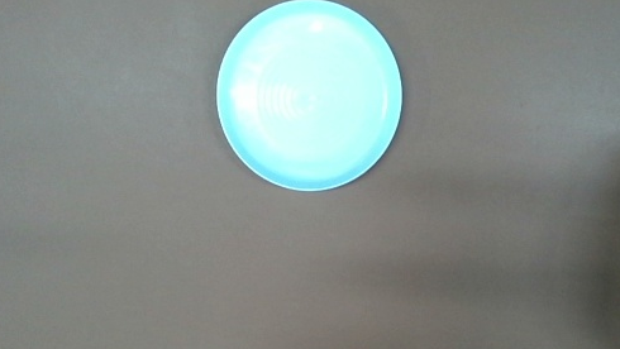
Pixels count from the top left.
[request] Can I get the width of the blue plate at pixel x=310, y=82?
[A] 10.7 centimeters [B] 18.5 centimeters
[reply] B
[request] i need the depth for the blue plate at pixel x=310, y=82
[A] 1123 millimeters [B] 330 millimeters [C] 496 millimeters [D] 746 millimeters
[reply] C
